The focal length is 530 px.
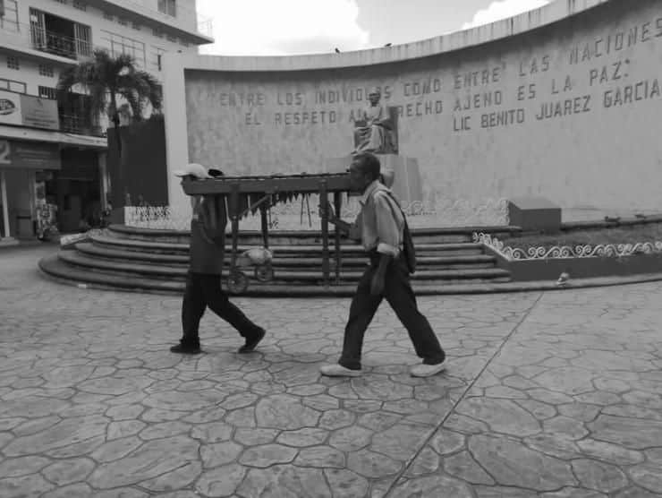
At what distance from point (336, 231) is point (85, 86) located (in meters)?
20.3

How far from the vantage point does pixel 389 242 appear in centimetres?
397

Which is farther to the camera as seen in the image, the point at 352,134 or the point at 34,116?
the point at 34,116

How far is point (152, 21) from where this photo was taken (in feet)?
102

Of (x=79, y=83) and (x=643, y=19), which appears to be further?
(x=79, y=83)

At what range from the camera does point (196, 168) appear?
189 inches

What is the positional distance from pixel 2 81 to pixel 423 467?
1057 inches

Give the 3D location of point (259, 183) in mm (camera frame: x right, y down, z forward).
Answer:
(-640, -591, 4793)

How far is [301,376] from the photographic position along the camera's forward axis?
4355 millimetres

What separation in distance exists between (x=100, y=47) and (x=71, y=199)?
8.08 metres

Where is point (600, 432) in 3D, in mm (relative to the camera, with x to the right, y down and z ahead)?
(1631, 1106, 3223)

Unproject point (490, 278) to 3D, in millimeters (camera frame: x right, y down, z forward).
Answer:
(2538, 462, 8469)

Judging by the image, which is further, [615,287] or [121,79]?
[121,79]

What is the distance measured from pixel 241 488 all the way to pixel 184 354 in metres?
2.55

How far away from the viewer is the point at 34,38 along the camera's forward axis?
2520 centimetres

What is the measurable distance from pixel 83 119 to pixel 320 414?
25.9m

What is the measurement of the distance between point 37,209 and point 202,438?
24.3m

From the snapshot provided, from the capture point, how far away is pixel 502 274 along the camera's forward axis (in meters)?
8.46

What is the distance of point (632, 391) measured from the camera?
3.85 m

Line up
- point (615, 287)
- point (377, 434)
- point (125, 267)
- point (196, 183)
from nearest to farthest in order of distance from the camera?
1. point (377, 434)
2. point (196, 183)
3. point (615, 287)
4. point (125, 267)

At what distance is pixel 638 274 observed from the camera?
867 centimetres

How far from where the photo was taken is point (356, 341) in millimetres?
4230

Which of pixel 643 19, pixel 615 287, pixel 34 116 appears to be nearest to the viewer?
pixel 615 287
